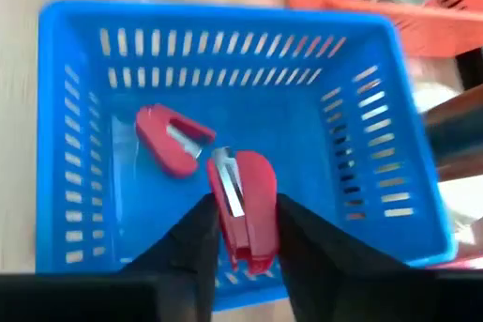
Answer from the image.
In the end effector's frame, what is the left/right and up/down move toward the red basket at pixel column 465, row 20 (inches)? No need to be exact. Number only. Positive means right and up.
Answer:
[5, 3]
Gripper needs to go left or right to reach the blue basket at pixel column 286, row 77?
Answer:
right
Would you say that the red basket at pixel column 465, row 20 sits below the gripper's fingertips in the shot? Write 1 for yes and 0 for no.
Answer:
0
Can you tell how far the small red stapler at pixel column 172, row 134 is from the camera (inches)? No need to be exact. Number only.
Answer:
6
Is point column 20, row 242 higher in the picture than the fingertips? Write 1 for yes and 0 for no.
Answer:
0
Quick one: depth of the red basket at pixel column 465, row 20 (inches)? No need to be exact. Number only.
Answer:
6
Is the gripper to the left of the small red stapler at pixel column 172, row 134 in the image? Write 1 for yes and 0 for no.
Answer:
0
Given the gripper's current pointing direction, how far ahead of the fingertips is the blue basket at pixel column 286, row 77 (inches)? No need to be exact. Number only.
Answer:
3
